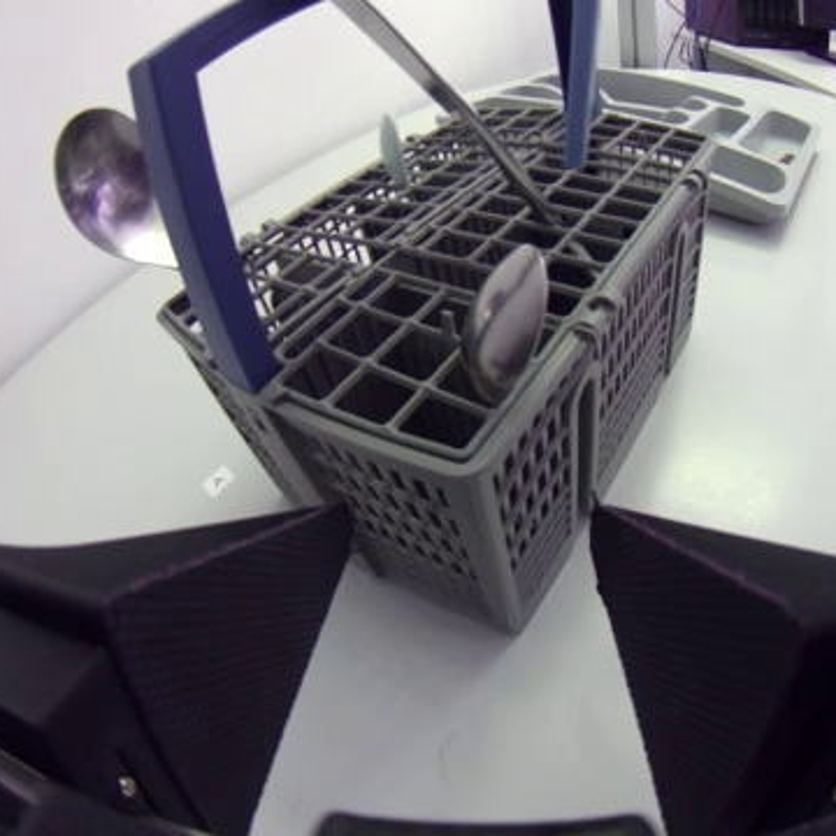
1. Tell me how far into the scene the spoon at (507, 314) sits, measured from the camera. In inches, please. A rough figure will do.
4
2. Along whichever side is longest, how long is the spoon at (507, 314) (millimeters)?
33
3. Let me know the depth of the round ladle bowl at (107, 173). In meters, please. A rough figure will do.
0.13
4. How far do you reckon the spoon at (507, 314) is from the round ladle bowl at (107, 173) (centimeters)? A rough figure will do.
14
